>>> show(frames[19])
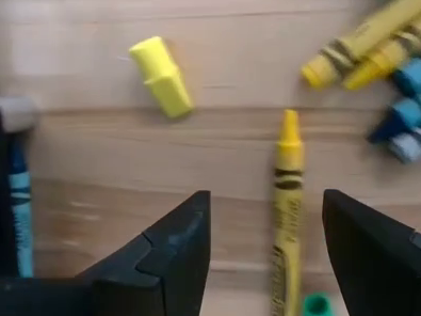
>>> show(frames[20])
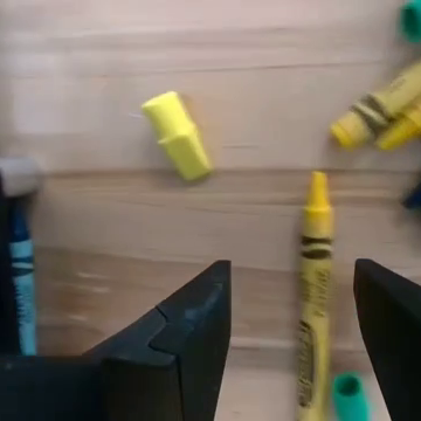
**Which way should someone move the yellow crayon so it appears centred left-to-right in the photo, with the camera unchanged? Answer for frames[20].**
left

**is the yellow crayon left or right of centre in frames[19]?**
right

